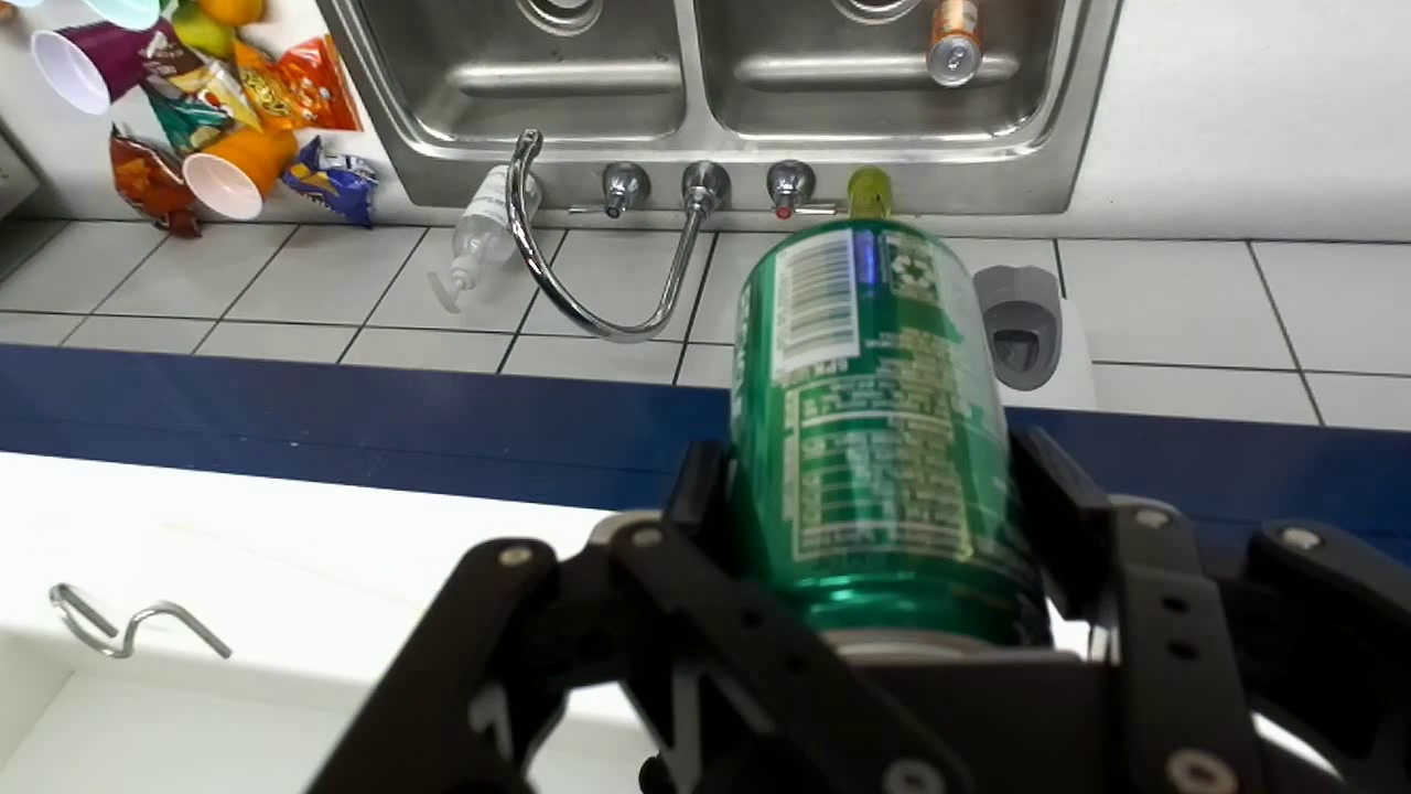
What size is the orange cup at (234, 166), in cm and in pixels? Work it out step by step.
Physical size ≈ 11.7 cm
Opposite edges: (209, 206), (257, 130)
Size in the image = √((257 − 209)² + (206 − 130)²) = 90 px
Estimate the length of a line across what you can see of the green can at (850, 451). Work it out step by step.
Physical size ≈ 5.0 cm
Opposite edges: (733, 478), (1003, 418)
Size in the image = √((1003 − 733)² + (478 − 418)²) = 277 px
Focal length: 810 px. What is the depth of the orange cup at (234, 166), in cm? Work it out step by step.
Distance from the camera = focal length × physical size ÷ size in the image = 810 × 11.7 ÷ 90 = 105.3 cm
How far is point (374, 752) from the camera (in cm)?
8.2
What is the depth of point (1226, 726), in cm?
7.6
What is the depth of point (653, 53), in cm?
97.8
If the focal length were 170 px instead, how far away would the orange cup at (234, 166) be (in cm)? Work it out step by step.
Distance from the camera = focal length × physical size ÷ size in the image = 170 × 11.7 ÷ 90 = 22.1 cm
